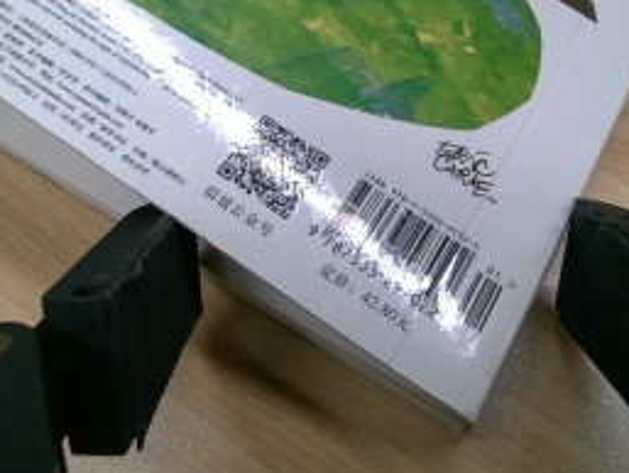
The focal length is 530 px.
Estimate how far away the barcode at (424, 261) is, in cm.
8.2
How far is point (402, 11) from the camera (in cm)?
9.9
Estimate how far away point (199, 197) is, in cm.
8.3
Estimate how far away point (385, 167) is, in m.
0.088
